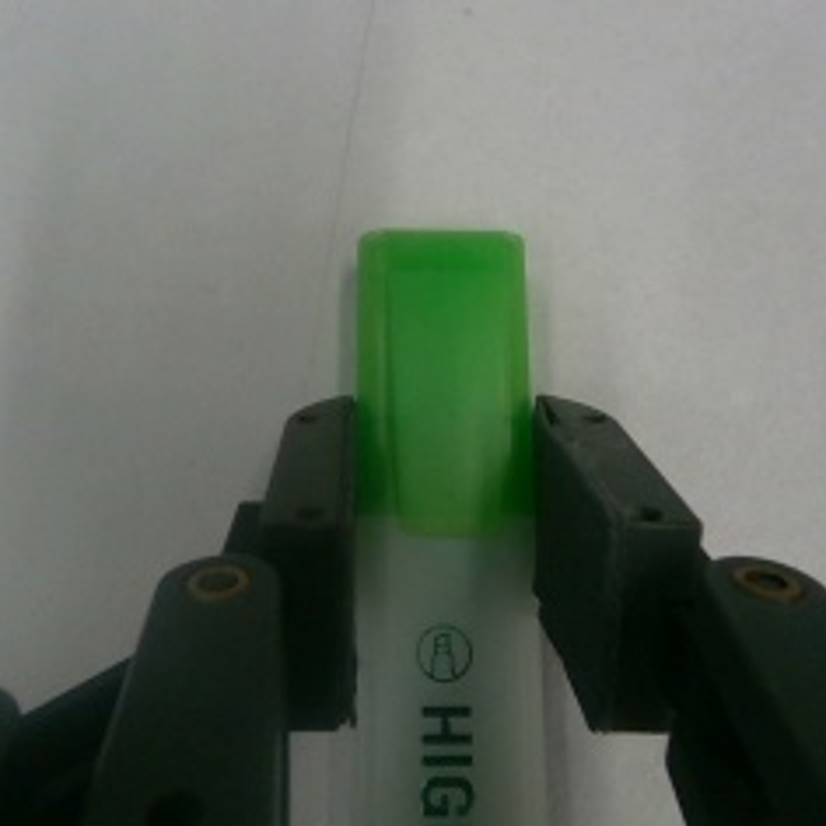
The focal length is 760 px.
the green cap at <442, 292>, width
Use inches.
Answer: 0.8 in
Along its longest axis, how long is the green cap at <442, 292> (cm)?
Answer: 3.5 cm
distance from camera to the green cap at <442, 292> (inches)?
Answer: 3.5 in
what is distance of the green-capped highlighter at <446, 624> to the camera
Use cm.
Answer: 8.0 cm
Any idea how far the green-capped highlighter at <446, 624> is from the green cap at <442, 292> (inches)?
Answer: 1.5 in
